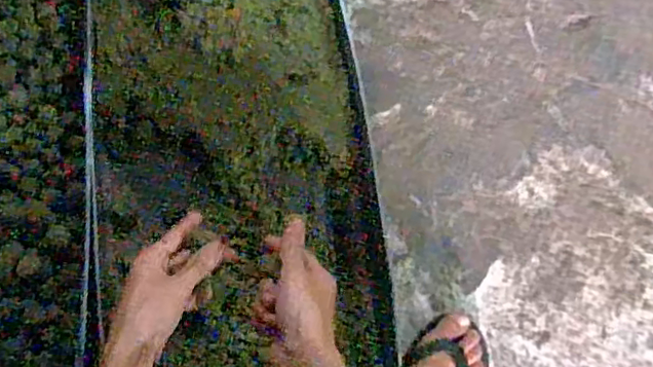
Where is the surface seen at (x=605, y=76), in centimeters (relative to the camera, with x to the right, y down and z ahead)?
(41.6, -16.3, 100.2)

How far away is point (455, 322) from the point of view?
79.1 cm

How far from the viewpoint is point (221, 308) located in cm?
53.7

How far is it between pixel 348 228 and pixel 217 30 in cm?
34.1

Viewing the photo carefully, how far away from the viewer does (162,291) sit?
52.7 cm

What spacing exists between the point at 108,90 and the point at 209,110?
0.457 ft

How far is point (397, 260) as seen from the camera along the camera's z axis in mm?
834

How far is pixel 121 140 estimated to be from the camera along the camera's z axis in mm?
762

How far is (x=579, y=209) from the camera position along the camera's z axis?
915mm

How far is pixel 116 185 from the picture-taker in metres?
0.748

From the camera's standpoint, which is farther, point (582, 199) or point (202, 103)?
point (582, 199)

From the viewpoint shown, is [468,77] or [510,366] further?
[468,77]

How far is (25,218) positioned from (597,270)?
2.489 ft

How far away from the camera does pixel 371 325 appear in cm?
76.7

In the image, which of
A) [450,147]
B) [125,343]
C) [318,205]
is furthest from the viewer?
[450,147]

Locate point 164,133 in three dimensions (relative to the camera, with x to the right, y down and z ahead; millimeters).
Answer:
(-220, -68, 792)

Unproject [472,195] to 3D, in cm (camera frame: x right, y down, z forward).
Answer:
(19.8, 1.8, 88.9)

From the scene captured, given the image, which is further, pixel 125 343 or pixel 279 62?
pixel 279 62

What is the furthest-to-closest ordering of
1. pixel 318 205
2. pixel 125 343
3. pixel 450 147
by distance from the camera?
pixel 450 147
pixel 318 205
pixel 125 343

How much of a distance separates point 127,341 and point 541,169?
0.659 meters

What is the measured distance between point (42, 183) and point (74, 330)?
0.194 meters

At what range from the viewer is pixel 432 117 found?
0.917 m

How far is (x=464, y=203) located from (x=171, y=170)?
1.338 feet
